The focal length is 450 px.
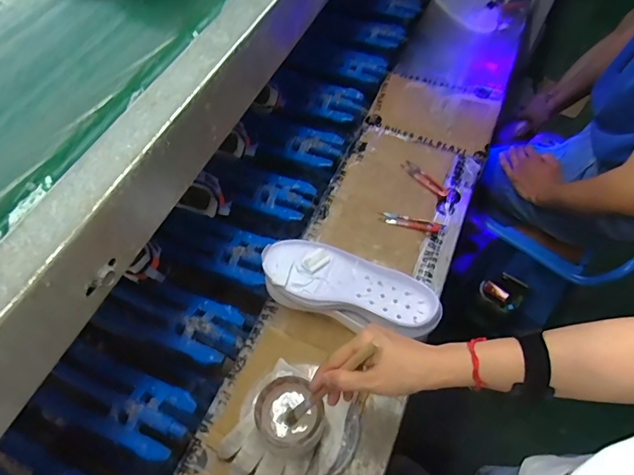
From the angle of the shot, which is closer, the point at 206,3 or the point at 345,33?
the point at 206,3

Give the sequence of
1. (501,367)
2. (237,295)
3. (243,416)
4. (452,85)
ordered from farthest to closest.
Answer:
(452,85) > (237,295) > (243,416) > (501,367)

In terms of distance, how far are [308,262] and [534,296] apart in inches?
30.43

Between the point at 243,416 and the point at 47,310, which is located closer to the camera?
the point at 47,310

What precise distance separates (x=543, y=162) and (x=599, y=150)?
0.394 ft

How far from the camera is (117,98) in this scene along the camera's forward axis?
0.360 metres

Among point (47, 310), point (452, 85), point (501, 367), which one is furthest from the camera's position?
point (452, 85)

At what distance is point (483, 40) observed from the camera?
106.6 centimetres

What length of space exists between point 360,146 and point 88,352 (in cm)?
57.8

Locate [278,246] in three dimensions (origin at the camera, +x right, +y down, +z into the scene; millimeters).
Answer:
(-55, 14, 645)

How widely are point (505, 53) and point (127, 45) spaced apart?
2.979 ft

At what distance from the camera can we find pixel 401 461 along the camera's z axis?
1161 mm

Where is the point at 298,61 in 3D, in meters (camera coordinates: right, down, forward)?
(-0.040, -0.376, 0.954)

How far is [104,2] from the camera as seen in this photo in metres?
0.448

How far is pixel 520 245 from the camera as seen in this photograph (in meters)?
1.006

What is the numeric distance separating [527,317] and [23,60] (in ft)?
3.832

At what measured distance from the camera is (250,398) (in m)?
0.585

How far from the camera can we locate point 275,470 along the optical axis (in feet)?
1.753

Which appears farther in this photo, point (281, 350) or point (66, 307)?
point (281, 350)

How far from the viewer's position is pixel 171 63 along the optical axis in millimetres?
388

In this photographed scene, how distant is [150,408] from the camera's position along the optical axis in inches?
24.43

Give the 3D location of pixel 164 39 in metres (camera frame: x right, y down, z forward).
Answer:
(-0.138, -0.180, 0.405)

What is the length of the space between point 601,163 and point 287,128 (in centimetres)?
61.5
